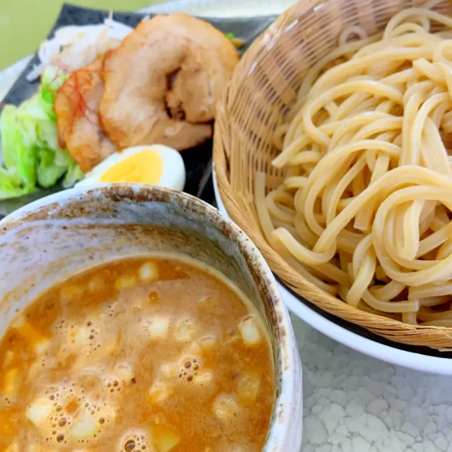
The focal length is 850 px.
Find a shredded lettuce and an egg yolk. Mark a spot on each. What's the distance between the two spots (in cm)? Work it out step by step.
Shredded lettuce: pixel (32, 146), depth ≈ 43.9 cm
Egg yolk: pixel (135, 169), depth ≈ 41.0 cm
Offset across the image ≈ 5.8 cm
Depth offset = 43.9 - 41.0 = 2.9 cm
Straight-line distance = √(offset across the image² + depth offset²) = √(5.8² + 2.9²) = 6.5 cm
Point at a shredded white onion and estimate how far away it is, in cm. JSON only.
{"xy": [79, 45], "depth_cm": 47.9}
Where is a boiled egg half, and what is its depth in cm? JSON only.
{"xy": [140, 168], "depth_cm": 40.8}
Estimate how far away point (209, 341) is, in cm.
28.5
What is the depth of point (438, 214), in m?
0.345
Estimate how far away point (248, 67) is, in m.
0.369
